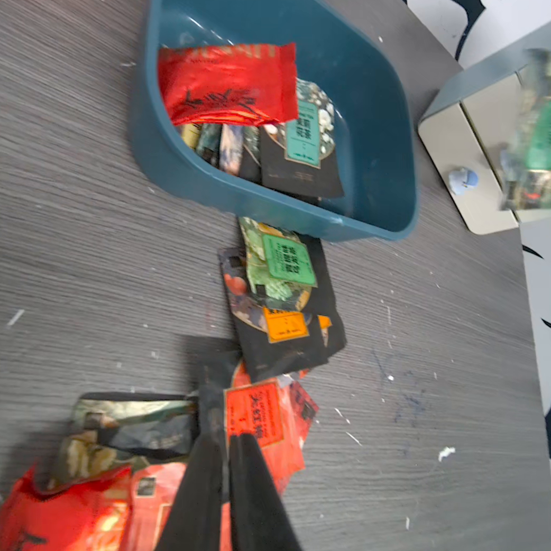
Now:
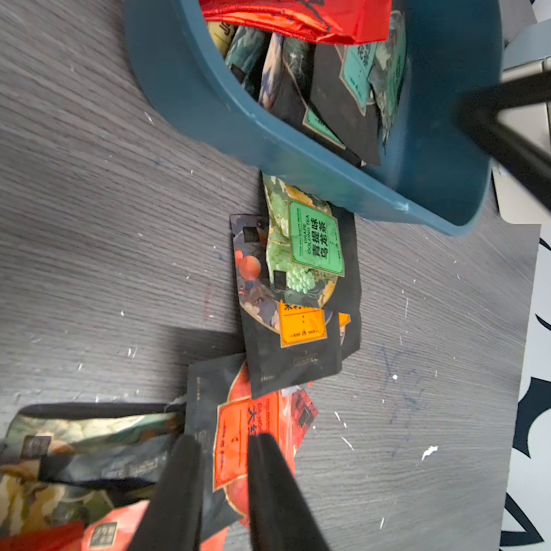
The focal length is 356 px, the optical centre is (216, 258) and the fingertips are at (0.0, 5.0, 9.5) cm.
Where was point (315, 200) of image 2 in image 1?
[284, 232]
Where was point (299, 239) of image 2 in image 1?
[273, 261]
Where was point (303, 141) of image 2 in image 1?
[264, 191]
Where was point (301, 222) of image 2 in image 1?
[273, 248]
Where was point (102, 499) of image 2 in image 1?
[143, 462]
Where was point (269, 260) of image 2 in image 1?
[250, 277]
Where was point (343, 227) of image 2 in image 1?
[312, 250]
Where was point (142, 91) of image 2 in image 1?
[145, 173]
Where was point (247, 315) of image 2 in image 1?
[239, 321]
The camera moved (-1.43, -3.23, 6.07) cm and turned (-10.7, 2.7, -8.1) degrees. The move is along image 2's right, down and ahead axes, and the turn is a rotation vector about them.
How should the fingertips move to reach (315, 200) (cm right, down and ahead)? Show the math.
Same point in image 1: (284, 232)
Lens distortion: small
Without the rotation = (284, 232) rotated by (10.7, -2.7, 8.1) degrees = (276, 173)
Shift in x = 276 - 315 = -39 px
Pixels from centre = 276 - 216 = 60 px
Depth = (focal length × move right - pixels from centre × move ahead) / shift = (356 × (-1.43) - 60 × 6.07) / (-39) = (-509.08 - 364.2) / (-39) = -873.28 / (-39) = 22.4 cm
Right of the camera ≈ 6.2 cm
Down from the camera ≈ -3.4 cm
From the fingertips = (right, down, depth) - fingertips = (6.2, -3.4, 22.4) - (0.0, 5.0, 9.5) = (6.2, -8.4, 12.9) cm
Would closing now pinch that exact spot? no
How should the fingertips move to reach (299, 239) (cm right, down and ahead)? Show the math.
Same point in image 1: (273, 261)
Lens distortion: small
Without the rotation = (273, 261) rotated by (10.7, -2.7, 8.1) degrees = (260, 201)
Shift in x = 260 - 299 = -39 px
Pixels from centre = 260 - 216 = 44 px
Depth = (focal length × move right - pixels from centre × move ahead) / shift = (356 × (-1.43) - 44 × 6.07) / (-39) = (-509.08 - 267.08) / (-39) = -776.16 / (-39) = 19.9 cm
Right of the camera = (x - centre x) × depth / focal length = (299 - 216) × 19.9 / 356 = 4.6 cm
Down from the camera = (y - centre y) × depth / focal length = (239 - 258) × 19.9 / 356 = -1.1 cm
From the fingertips = (right, down, depth) - fingertips = (4.6, -1.1, 19.9) - (0.0, 5.0, 9.5) = (4.6, -6.1, 10.4) cm
Would closing now pinch that exact spot? no
